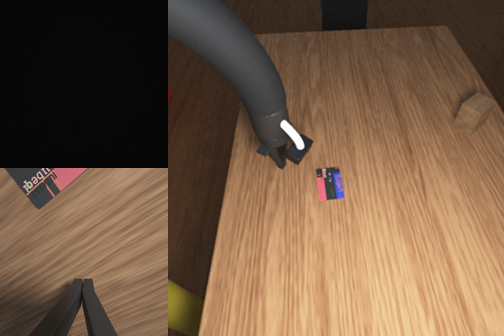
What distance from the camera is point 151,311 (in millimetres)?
132

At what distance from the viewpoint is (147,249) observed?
0.110 m

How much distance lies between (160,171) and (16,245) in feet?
0.459

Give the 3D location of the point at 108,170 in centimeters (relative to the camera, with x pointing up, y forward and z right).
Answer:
(6.4, 9.4, 1.9)

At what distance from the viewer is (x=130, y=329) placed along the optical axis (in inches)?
5.65

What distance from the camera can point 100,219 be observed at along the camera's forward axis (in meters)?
0.107

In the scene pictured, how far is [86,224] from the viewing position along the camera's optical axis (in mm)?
109

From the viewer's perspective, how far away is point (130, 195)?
98 millimetres

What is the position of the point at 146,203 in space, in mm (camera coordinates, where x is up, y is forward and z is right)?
(40, 98, 52)

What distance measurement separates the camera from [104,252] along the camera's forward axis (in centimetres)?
11.6

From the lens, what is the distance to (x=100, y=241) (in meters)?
0.113

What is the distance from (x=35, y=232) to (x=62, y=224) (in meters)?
0.027

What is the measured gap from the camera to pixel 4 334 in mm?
167

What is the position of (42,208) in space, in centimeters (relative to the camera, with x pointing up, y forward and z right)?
(3.8, 10.9, -3.6)
